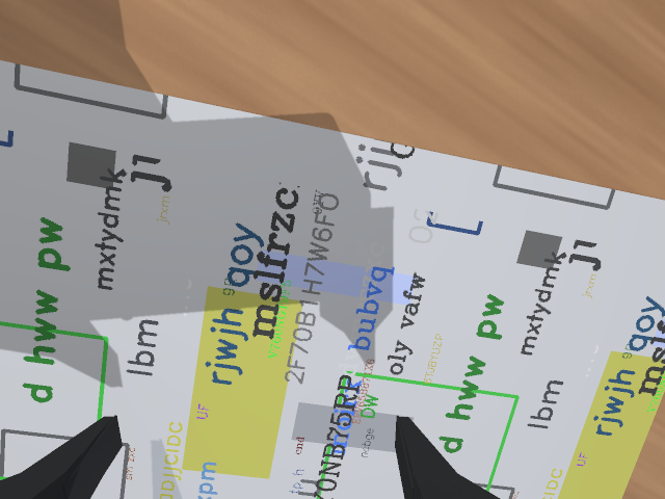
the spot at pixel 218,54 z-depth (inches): 4.8
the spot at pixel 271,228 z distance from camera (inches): 5.3
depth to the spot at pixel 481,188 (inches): 5.4
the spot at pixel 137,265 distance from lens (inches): 5.2
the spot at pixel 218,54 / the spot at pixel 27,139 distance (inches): 2.4
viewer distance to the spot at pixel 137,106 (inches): 4.8
